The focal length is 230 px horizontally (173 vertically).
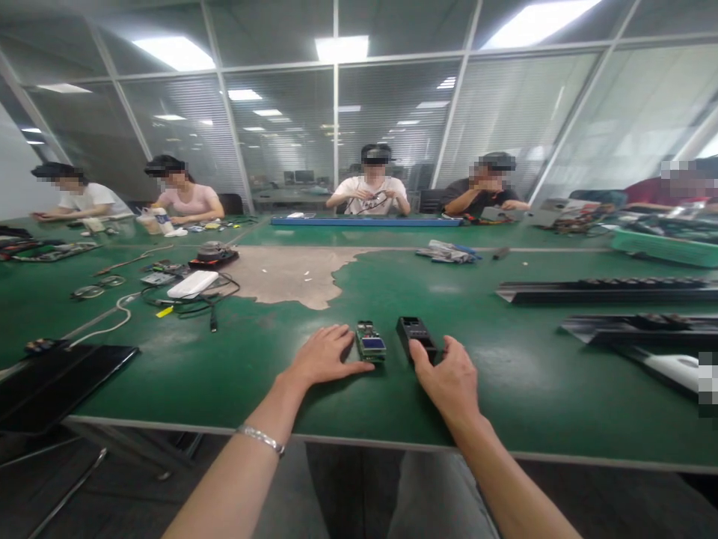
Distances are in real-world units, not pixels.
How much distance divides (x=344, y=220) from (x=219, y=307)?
43.42 inches

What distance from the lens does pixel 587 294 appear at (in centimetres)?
66.0

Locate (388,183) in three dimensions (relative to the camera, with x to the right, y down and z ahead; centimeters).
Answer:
(20.7, -83.8, 176.5)

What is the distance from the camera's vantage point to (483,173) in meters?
1.73

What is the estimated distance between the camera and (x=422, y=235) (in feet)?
5.46

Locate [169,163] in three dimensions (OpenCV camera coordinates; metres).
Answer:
(-1.315, -0.973, 1.419)

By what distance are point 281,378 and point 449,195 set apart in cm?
200.2

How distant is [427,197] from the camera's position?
2.38m

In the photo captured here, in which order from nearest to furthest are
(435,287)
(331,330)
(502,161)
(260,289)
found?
(331,330), (260,289), (435,287), (502,161)

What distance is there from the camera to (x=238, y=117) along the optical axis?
5895mm

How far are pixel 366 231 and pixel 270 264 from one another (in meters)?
0.96

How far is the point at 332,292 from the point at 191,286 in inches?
15.74

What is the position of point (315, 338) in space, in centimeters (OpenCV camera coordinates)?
(-8.3, 17.0, 42.6)

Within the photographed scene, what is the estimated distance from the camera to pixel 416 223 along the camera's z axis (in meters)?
1.50

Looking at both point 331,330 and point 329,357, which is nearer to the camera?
point 329,357

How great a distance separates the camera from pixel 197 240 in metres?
1.20

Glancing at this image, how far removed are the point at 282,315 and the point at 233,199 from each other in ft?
6.75

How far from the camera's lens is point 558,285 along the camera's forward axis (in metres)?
0.68

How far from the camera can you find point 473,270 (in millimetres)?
903

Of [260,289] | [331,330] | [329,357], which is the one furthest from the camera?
[260,289]

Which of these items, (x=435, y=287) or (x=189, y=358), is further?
(x=435, y=287)

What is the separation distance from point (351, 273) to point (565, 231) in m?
1.28

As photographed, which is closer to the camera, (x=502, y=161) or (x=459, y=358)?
(x=459, y=358)
